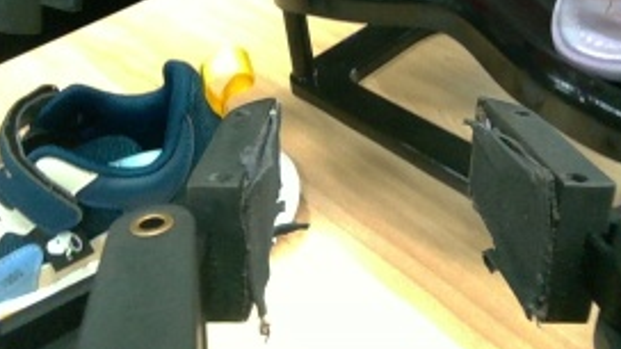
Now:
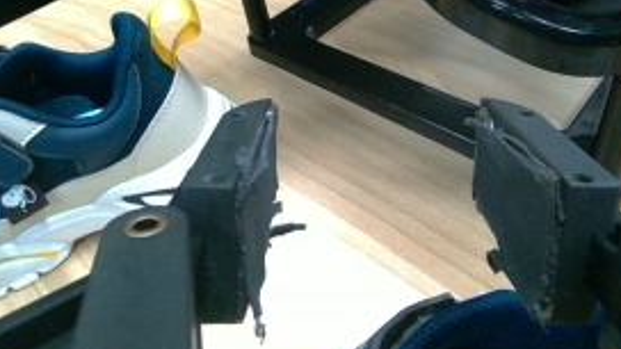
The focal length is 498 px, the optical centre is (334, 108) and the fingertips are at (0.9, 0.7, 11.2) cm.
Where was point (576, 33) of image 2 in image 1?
out of view
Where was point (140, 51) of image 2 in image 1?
[194, 103]
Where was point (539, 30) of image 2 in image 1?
[607, 117]
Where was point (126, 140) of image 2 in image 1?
[175, 192]
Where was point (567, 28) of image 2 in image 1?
out of view
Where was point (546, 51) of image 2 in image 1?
[611, 139]
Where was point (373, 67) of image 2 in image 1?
[417, 118]
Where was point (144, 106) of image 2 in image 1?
[195, 157]
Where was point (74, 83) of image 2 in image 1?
[121, 124]
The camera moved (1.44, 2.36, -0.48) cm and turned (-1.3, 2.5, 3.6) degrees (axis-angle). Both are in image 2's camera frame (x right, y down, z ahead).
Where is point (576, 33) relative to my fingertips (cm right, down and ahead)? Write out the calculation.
In image 1: out of view, so can't triangulate
Depth by eye ≈ 17.9 cm
Right of the camera = (x - centre x) × depth / focal length = (576 - 334) × 17.9 / 498 = 8.7 cm
Down from the camera = (y - centre y) × depth / focal length = (33 - 108) × 17.9 / 498 = -2.7 cm
Offset = (right, down, depth) - fingertips = (8.7, -2.7, 17.9) - (0.9, 0.7, 11.2) = (7.8, -3.4, 6.7) cm
If I closed now, would that point be between the fingertips? no
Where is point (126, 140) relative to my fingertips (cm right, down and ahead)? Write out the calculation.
In image 1: (175, 192)
Lens distortion: small
With the camera's turn undone = (175, 192) rotated by (1.3, -2.5, -3.6) degrees = (157, 192)
Disparity in y = 192 - 140 = 52 px
Pixels from centre = 192 - 108 = 84 px
Depth = (focal length × move down - pixels from centre × move ahead) / disparity = (498 × 2.36 - 84 × (-0.48)) / 52 = (1175.28 - (-40.32)) / 52 = 1215.6 / 52 = 23.4 cm
Right of the camera = (x - centre x) × depth / focal length = (126 - 334) × 23.4 / 498 = -9.8 cm
Down from the camera = (y - centre y) × depth / focal length = (140 - 108) × 23.4 / 498 = 1.5 cm
Offset = (right, down, depth) - fingertips = (-9.8, 1.5, 23.4) - (0.9, 0.7, 11.2) = (-10.7, 0.8, 12.2) cm
If I closed now, would that point be between the fingertips? no
